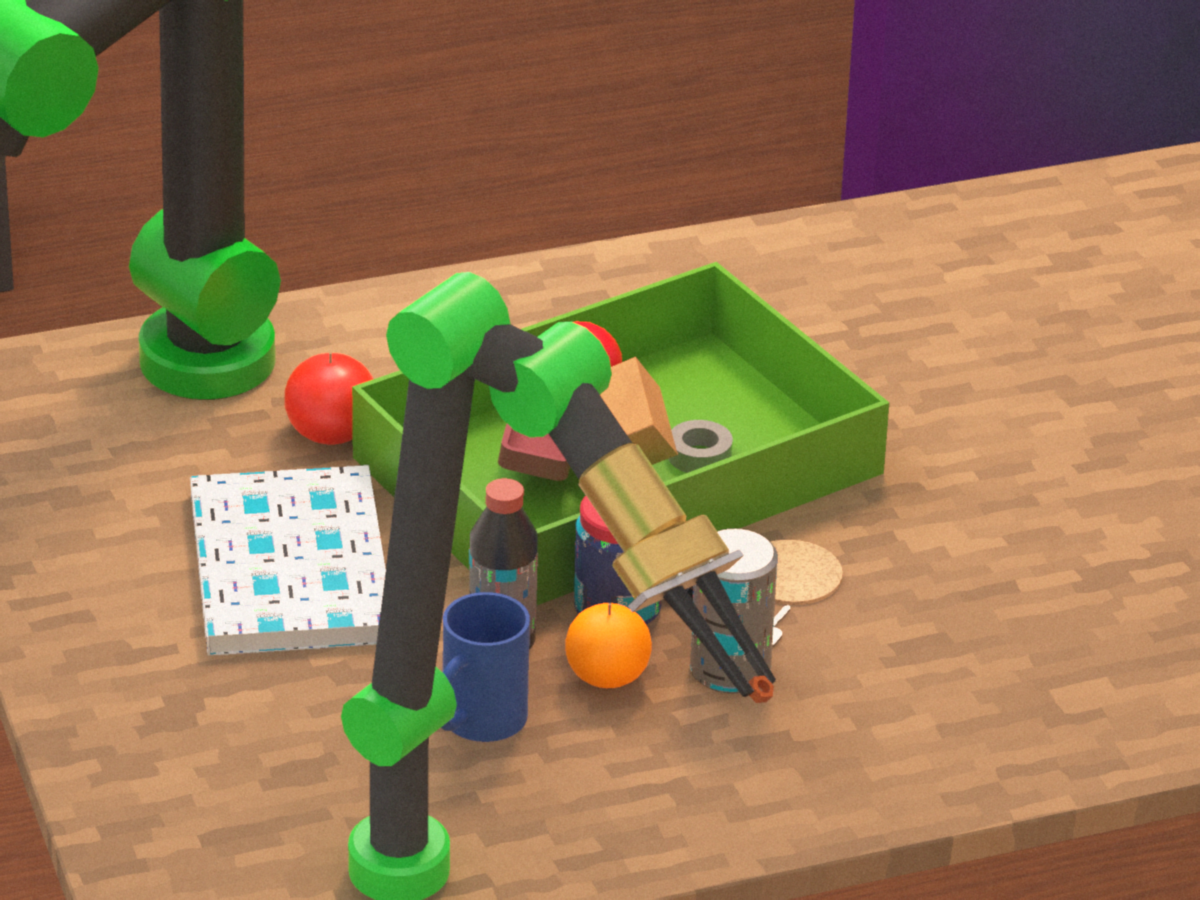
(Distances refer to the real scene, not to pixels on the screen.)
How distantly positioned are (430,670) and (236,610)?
404 mm

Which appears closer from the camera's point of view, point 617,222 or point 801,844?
point 801,844

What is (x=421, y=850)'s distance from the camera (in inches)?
125.01

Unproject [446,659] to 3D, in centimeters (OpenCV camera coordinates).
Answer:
(-12.1, 16.5, 331.5)

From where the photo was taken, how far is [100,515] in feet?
11.715

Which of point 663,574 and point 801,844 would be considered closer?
point 663,574

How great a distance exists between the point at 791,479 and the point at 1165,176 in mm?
677

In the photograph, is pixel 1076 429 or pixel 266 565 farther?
pixel 1076 429

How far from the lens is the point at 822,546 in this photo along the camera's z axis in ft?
11.684

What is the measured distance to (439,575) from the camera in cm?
300.9

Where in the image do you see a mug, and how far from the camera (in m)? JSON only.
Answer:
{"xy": [487, 665], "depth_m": 3.294}

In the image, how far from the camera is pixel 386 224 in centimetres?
563.7

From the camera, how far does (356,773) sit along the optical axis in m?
3.302

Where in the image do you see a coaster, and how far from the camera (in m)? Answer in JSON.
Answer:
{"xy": [805, 573], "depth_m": 3.523}

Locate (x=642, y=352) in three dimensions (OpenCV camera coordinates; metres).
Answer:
(0.038, -0.087, 3.779)

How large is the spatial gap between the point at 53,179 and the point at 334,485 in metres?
2.225

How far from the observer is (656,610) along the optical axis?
11.358ft

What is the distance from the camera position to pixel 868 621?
3478mm

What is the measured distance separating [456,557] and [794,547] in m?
0.285
